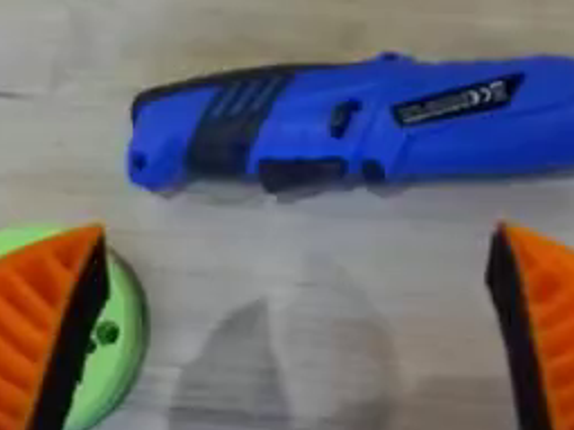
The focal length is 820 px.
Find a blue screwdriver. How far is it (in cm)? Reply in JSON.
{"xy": [386, 124], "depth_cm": 31.7}
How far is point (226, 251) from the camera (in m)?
0.353
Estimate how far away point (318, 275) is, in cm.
34.6
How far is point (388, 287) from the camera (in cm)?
34.2
